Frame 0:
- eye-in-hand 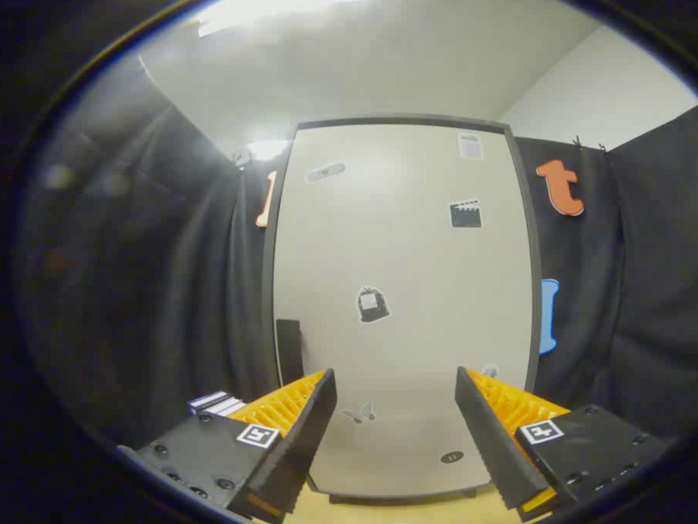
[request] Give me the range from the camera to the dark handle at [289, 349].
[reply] 0.278 meters.
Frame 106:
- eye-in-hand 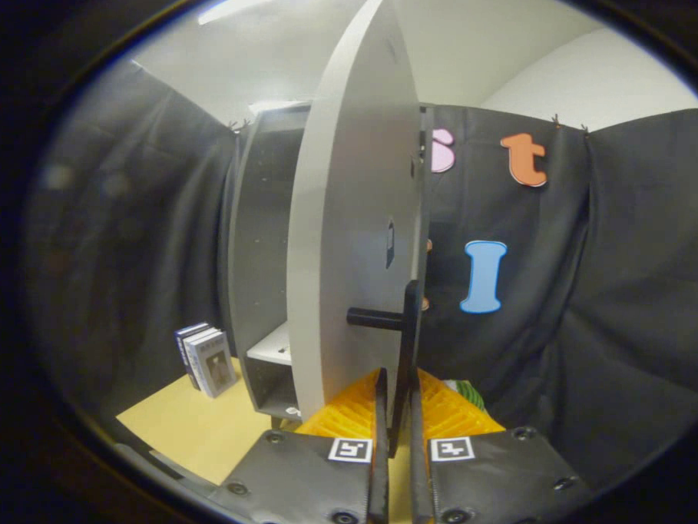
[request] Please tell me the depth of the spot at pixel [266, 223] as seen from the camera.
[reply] 0.538 meters.
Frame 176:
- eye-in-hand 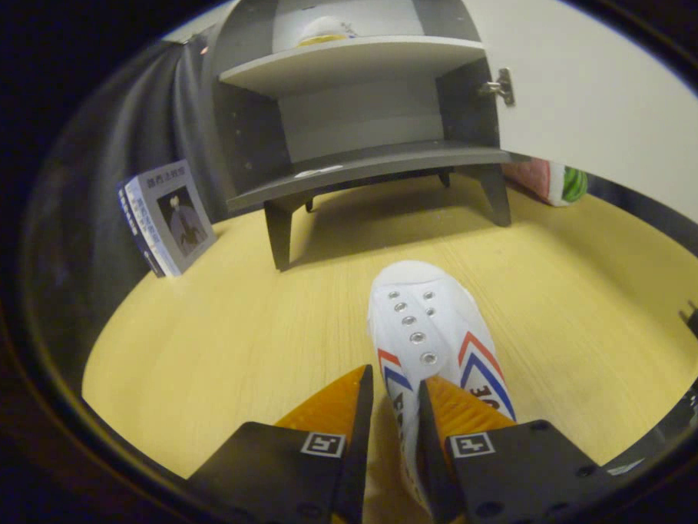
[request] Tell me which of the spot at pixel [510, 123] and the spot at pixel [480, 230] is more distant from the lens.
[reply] The spot at pixel [480, 230].
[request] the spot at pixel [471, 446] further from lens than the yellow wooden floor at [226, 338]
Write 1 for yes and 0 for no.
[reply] 0
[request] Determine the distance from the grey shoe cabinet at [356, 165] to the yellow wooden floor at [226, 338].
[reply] 0.271 meters.
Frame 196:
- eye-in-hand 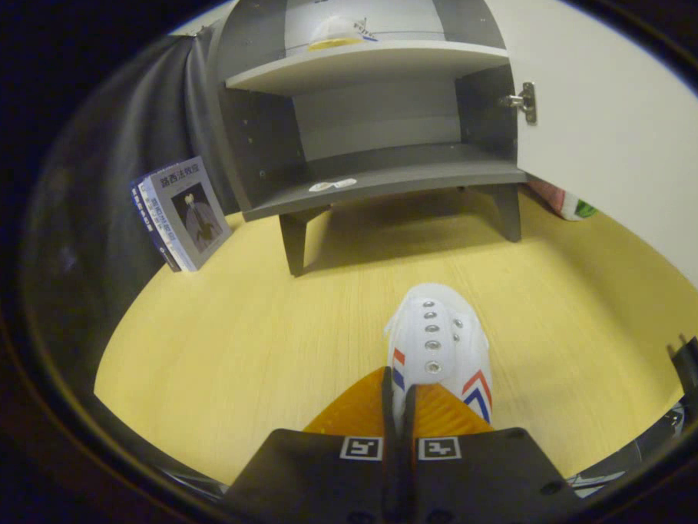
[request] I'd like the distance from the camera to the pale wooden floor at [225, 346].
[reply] 0.292 meters.
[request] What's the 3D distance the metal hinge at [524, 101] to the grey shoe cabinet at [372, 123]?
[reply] 0.333 meters.
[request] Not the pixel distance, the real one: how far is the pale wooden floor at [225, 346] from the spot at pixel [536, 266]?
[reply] 0.431 meters.
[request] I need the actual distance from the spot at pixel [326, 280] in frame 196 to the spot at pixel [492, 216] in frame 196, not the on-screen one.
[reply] 0.306 meters.
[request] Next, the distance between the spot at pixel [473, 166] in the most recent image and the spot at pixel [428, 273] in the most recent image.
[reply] 0.171 meters.
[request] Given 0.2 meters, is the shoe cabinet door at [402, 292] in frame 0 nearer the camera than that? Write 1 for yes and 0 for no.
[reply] 0
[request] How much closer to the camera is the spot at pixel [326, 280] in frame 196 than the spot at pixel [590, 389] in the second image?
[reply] 0.117 meters.
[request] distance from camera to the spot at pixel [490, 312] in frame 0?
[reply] 0.270 meters.
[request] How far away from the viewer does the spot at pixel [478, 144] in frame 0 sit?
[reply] 0.308 meters.
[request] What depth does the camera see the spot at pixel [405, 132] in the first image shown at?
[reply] 0.330 meters.
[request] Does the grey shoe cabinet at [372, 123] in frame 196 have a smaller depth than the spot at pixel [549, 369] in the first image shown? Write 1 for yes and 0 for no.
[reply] 1
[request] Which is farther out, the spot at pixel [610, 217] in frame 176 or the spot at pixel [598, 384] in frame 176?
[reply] The spot at pixel [610, 217] in frame 176.
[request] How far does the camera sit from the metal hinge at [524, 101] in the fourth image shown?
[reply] 0.169 meters.
